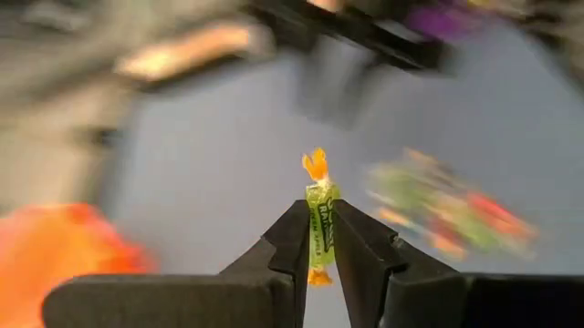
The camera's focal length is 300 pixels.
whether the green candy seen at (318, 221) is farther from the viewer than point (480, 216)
No.

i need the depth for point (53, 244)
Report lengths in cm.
~38.9 cm.

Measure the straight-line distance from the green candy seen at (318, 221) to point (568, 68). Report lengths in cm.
~44.4 cm.

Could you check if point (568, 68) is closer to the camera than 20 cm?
No.

